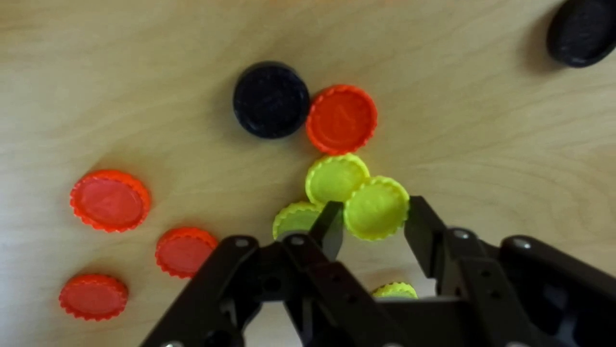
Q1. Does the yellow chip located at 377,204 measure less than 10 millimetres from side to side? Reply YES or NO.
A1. NO

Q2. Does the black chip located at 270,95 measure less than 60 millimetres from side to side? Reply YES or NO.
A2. YES

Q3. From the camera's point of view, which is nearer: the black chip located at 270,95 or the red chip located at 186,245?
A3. the black chip

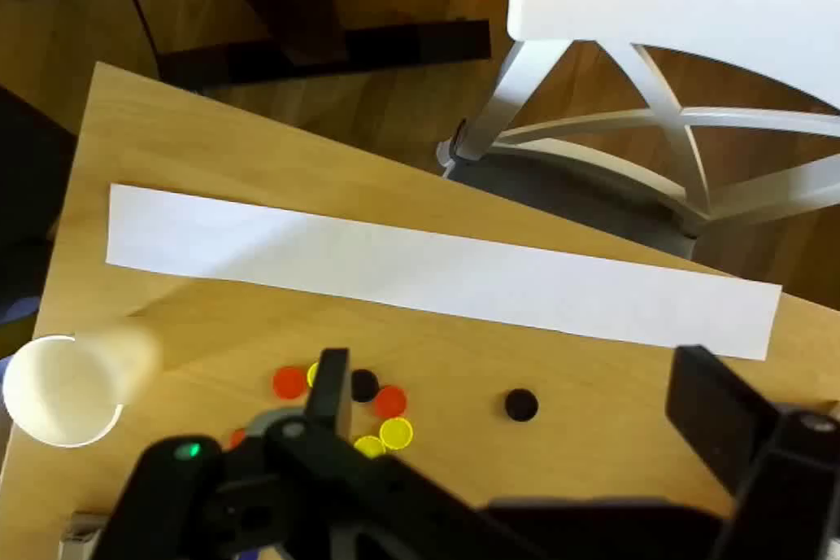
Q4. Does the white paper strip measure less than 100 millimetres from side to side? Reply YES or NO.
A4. YES

